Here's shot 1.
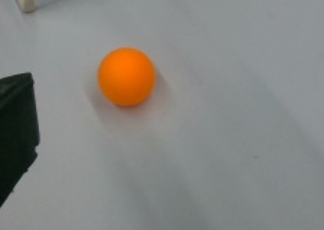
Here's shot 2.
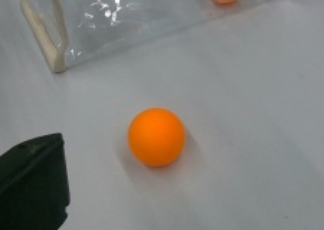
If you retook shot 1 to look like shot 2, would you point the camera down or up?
Up.

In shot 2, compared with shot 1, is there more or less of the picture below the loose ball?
Less.

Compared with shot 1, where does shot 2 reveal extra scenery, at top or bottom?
Top.

